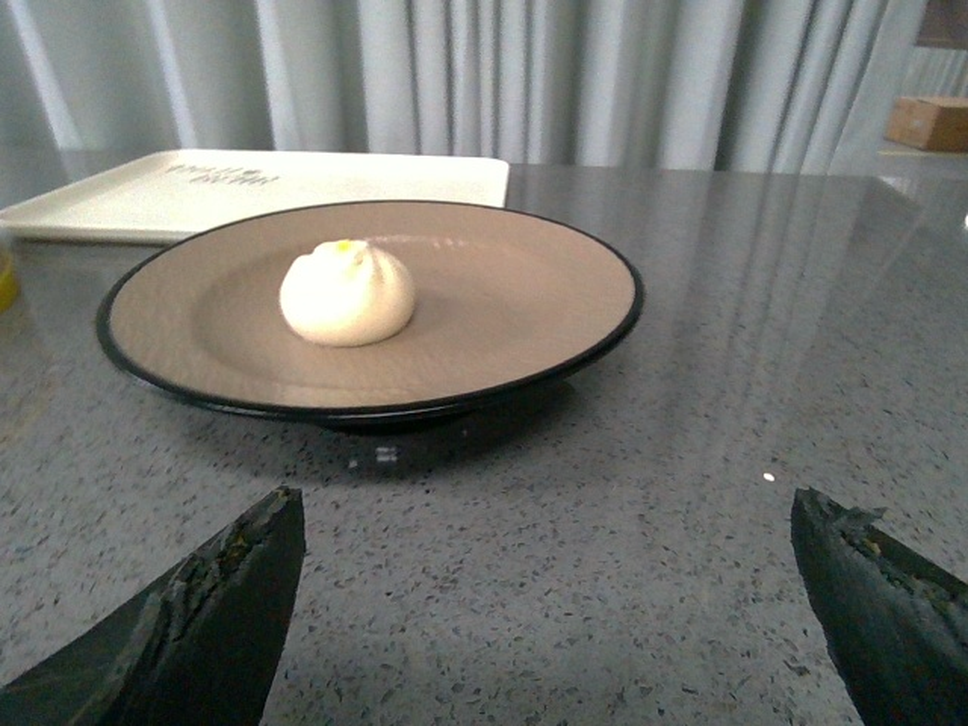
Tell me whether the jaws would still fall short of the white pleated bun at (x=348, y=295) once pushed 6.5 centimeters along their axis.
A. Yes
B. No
A
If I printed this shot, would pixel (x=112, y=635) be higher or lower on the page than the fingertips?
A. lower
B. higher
A
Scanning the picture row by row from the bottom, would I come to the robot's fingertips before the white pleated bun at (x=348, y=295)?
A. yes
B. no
A
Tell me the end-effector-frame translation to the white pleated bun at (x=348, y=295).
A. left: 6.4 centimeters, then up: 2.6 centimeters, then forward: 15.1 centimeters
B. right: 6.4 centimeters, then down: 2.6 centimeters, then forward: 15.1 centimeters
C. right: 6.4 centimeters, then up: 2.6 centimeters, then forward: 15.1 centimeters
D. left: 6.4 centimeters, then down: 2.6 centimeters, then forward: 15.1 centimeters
D
